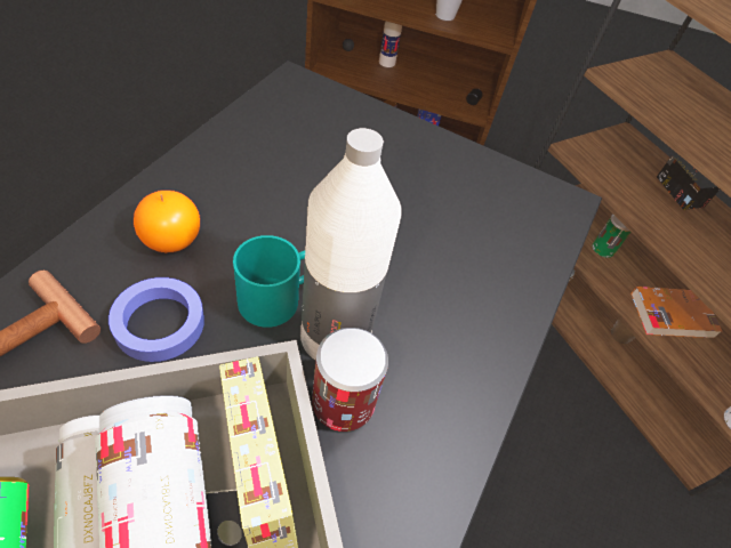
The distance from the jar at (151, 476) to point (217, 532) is 12.2 cm.
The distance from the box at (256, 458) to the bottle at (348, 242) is 20.4 cm.
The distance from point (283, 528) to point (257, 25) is 254.2 cm.
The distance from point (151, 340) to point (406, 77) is 156.2 cm.
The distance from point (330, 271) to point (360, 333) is 8.5 cm.
